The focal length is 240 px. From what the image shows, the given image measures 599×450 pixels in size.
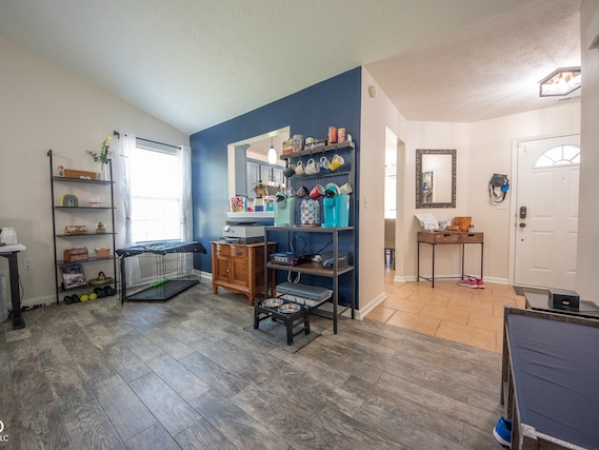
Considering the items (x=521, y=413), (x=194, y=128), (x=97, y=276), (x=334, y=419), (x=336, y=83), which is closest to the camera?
(x=521, y=413)

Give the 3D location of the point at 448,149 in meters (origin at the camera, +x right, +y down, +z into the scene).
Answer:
(2.43, -1.23, 4.00)

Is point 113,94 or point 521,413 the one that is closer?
point 521,413

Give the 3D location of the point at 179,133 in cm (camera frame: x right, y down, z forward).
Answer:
(-216, -164, 433)

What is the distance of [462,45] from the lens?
218 cm

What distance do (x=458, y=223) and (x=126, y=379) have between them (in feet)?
14.8

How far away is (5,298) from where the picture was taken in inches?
107

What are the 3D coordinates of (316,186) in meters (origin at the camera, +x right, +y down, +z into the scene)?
(0.18, -0.42, 2.63)

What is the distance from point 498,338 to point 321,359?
5.20ft

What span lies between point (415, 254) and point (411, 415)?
307 cm

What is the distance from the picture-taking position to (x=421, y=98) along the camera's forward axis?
10.3ft

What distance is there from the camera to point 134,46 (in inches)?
103

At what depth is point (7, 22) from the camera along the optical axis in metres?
2.56

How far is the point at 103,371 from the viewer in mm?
1681

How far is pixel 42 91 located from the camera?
303 centimetres

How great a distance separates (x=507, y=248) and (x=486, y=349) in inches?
98.8

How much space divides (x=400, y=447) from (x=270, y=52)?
311 centimetres

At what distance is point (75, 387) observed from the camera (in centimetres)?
152

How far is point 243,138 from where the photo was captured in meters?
3.60

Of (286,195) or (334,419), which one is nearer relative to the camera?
(334,419)

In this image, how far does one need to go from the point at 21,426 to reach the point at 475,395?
8.18 feet

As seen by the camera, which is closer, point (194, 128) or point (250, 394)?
point (250, 394)

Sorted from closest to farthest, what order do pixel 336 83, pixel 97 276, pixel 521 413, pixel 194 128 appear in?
pixel 521 413
pixel 336 83
pixel 97 276
pixel 194 128
